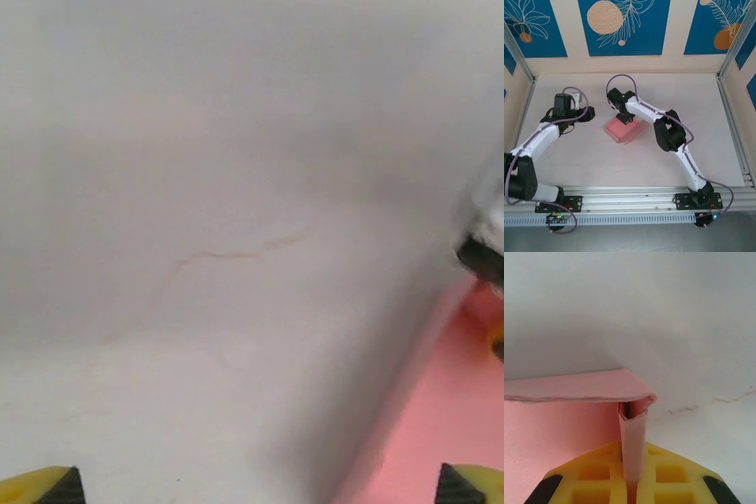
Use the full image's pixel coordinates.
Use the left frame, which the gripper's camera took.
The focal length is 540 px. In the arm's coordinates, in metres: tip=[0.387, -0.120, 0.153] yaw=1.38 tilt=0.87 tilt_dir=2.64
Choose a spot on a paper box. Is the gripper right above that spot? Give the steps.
Paper box: at (456, 430)
Going straight down, the gripper lands at: (143, 498)
Offset right in the image ~ 0.155 m
Offset up in the image ~ 0.031 m
Image right, in the arm's axes = (cos(yaw), sin(yaw)) = (cos(1.38), sin(1.38)) = (0.190, 0.982)
Image up, in the arm's axes = (-sin(yaw), cos(yaw)) = (-0.982, 0.190)
Move = offset right * image right + offset up * image up = 0.155 * (0.190, 0.982) + 0.031 * (-0.982, 0.190) = (-0.001, 0.158) m
New position = tip + move = (0.387, -0.120) + (-0.001, 0.158) = (0.386, 0.038) m
Length of the move = sqrt((-0.001)**2 + 0.158**2) = 0.158 m
Lined up (within 0.02 m)? 0.158 >= 0.02, so no
